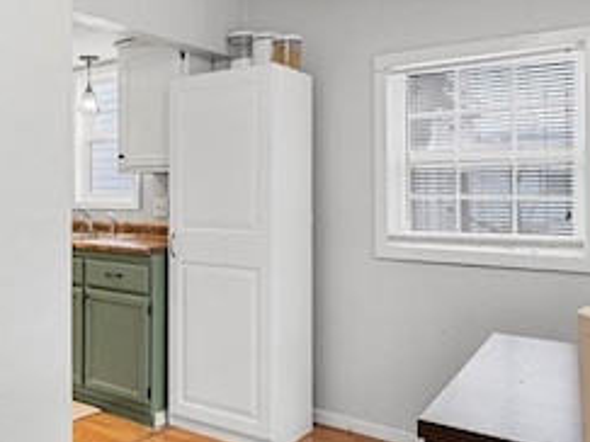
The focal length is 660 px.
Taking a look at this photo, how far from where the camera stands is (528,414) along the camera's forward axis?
1.51 m

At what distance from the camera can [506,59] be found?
3227 millimetres

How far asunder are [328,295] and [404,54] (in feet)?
4.08

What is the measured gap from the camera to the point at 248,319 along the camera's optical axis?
3.14 metres

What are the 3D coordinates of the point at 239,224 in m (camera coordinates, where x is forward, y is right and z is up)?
(3.14, -0.28, -0.01)

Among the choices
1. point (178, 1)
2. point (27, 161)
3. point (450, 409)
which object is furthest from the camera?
point (178, 1)

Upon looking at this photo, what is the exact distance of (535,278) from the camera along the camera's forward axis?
3177 mm

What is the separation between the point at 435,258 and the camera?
3316 millimetres

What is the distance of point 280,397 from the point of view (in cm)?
317

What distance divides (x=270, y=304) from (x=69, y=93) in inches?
54.4

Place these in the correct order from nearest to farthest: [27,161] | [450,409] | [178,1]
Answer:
[450,409] < [27,161] < [178,1]

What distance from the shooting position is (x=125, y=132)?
356cm

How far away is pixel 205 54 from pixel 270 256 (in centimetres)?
114

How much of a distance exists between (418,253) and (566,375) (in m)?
1.52

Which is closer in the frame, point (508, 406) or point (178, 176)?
point (508, 406)

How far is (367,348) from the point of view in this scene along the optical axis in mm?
3471

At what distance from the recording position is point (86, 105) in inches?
169

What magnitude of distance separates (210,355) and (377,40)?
1752mm

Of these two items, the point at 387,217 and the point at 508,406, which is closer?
the point at 508,406

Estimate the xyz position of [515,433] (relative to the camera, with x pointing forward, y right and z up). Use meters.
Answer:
(1.38, 0.39, -0.40)

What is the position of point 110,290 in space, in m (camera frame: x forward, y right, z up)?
(3.43, -1.00, -0.37)

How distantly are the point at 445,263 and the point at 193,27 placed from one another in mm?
1629

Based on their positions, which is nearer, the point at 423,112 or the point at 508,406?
the point at 508,406
